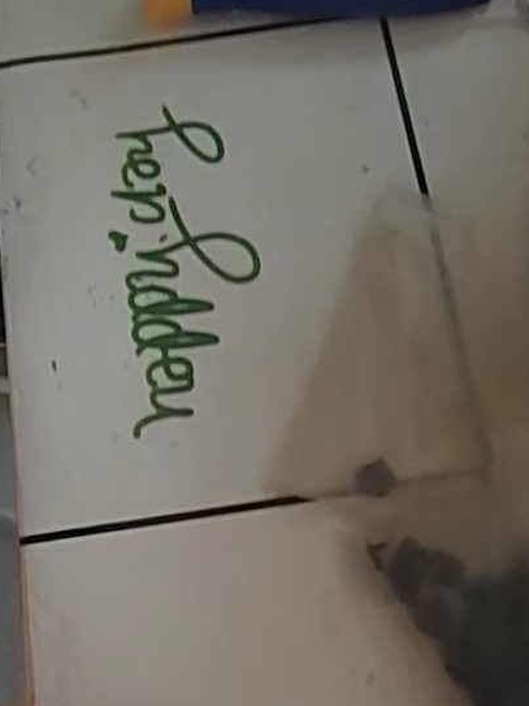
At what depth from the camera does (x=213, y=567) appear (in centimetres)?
18.5

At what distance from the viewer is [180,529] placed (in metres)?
0.186

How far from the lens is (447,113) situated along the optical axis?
0.211m

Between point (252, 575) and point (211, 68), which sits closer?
point (252, 575)

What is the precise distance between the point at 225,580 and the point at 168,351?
0.052 metres

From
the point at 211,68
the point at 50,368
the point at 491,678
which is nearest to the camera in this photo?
the point at 491,678

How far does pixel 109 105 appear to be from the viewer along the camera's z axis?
21.0 centimetres

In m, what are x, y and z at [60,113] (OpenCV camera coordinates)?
(-0.051, -0.060, 0.208)

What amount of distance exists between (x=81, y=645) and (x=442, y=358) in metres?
0.099

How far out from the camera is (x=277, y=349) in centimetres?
19.4

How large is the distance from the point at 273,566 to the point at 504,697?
0.051 metres

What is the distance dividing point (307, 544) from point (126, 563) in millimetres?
39

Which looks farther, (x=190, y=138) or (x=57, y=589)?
(x=190, y=138)

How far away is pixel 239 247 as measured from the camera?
0.665ft

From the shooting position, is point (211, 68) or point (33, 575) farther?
point (211, 68)

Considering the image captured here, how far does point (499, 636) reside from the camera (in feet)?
0.558

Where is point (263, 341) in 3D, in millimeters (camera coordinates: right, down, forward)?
(-1, -3, 195)

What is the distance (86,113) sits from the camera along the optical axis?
0.684 feet

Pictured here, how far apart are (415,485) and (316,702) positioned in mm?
49

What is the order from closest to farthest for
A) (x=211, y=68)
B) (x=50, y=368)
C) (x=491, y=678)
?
(x=491, y=678), (x=50, y=368), (x=211, y=68)

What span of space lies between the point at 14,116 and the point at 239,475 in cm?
10.6

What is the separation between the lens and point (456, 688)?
177 millimetres

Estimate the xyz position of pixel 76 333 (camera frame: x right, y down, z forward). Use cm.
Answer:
(-4.4, -0.5, 19.5)
